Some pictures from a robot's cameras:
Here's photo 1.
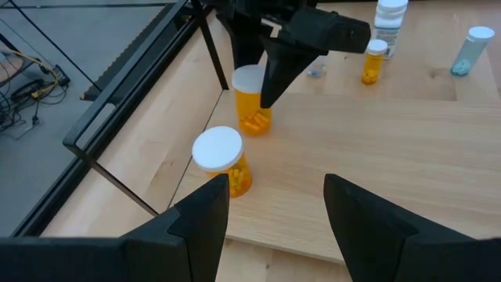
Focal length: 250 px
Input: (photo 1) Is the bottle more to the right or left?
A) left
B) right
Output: B
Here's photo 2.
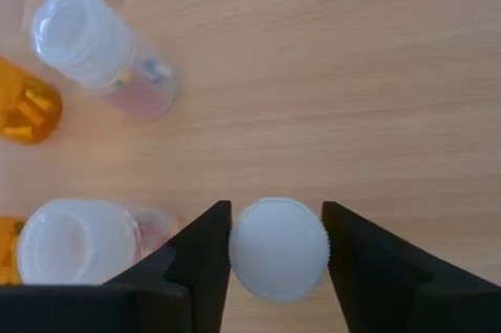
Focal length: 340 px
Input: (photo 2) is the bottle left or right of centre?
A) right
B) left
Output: B
